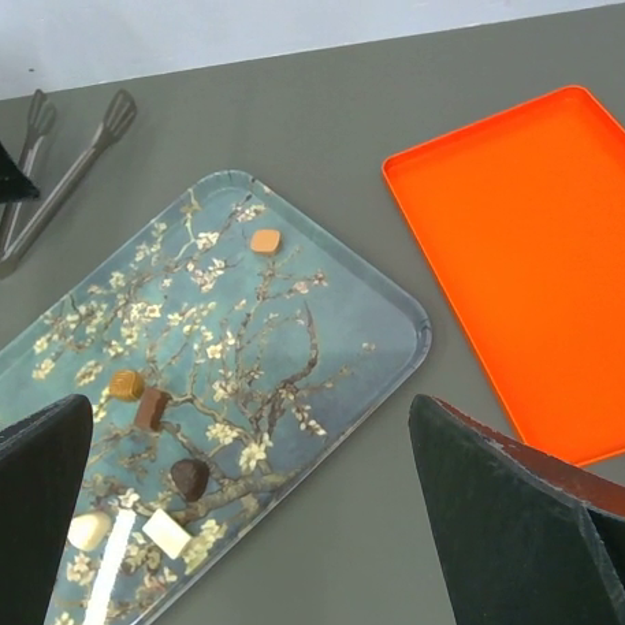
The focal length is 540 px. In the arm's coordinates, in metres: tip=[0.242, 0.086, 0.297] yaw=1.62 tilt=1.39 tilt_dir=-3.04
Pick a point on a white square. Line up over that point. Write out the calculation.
White square: pixel (167, 534)
Going straight down, the gripper lands at: (361, 543)
Gap right in the picture ≈ -0.147 m
Gap up in the picture ≈ 0.010 m
Picture right, in the arm's axes = (cos(yaw), sin(yaw)) = (cos(1.62), sin(1.62)) = (-0.049, 0.999)
Picture up, in the arm's axes = (-sin(yaw), cos(yaw)) = (-0.999, -0.049)
Move = gap right × picture right + gap up × picture up = -0.147 × (-0.049, 0.999) + 0.010 × (-0.999, -0.049) = (-0.003, -0.147) m
Goal = tip + move = (0.242, 0.086) + (-0.003, -0.147) = (0.239, -0.061) m
Distance to move = √((-0.003)² + (-0.147)²) = 0.147 m
Already lined up (within 0.02 m)? 0.147 ≥ 0.02, so no
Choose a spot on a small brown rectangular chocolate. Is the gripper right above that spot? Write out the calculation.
Small brown rectangular chocolate: pixel (155, 400)
Going straight down, the gripper lands at: (361, 543)
Gap right in the picture ≈ -0.164 m
Gap up in the picture ≈ 0.120 m
Picture right, in the arm's axes = (cos(yaw), sin(yaw)) = (cos(1.62), sin(1.62)) = (-0.049, 0.999)
Picture up, in the arm's axes = (-sin(yaw), cos(yaw)) = (-0.999, -0.049)
Move = gap right × picture right + gap up × picture up = -0.164 × (-0.049, 0.999) + 0.120 × (-0.999, -0.049) = (-0.112, -0.170) m
Goal = tip + move = (0.242, 0.086) + (-0.112, -0.170) = (0.130, -0.084) m
Distance to move = √((-0.112)² + (-0.170)²) = 0.204 m
Lined up (within 0.02 m)? 0.204 ≥ 0.02, so no
